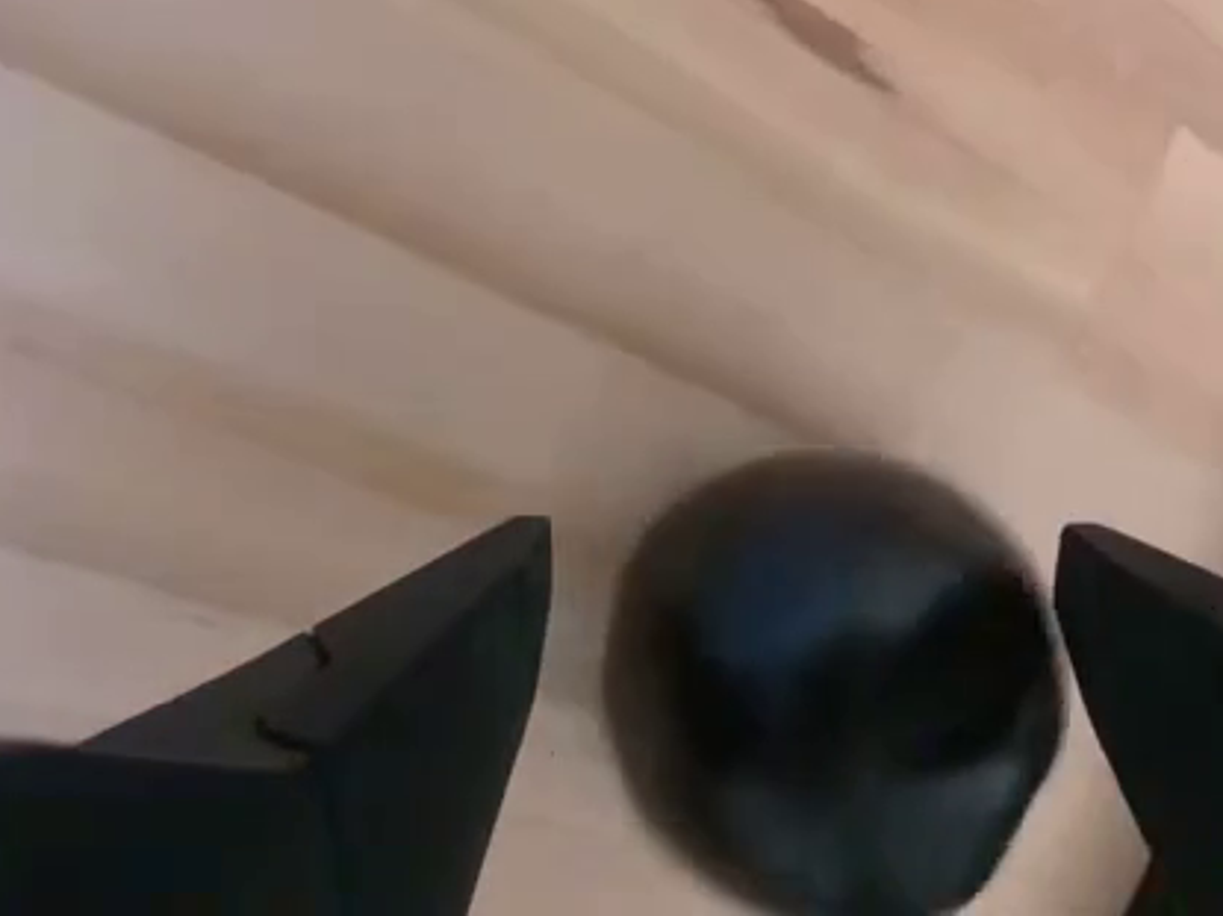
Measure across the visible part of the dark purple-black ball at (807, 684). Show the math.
Actual span ≈ 4.9 cm
Edges: (640, 684), (1059, 684)
Span in pixels = 1059 - 640 = 419 px
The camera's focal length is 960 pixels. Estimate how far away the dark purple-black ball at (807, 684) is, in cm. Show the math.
Distance = focal length · actual span / span in pixels = 960 · 4.9 / 419 = 11.2 cm
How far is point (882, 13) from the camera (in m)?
0.137
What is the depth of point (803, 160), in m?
0.137
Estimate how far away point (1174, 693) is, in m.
0.084
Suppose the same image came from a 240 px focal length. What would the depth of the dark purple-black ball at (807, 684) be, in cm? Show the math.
Distance = focal length · actual span / span in pixels = 240 · 4.9 / 419 = 2.8 cm
